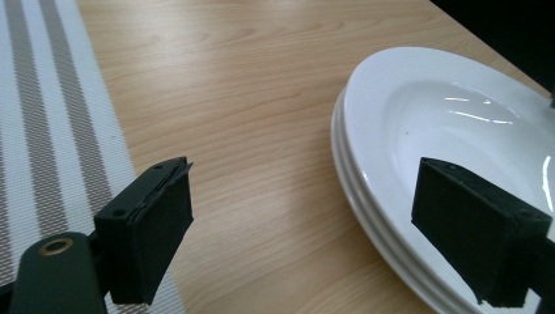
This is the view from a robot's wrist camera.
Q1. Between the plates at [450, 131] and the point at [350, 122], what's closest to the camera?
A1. the point at [350, 122]

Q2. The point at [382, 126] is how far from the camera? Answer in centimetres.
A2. 17.4 centimetres

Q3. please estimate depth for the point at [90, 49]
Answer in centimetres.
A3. 21.6 centimetres

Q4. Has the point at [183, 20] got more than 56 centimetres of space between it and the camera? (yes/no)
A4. no

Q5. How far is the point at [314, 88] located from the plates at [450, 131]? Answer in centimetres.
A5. 11.6 centimetres

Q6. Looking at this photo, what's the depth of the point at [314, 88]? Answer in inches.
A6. 9.9 inches

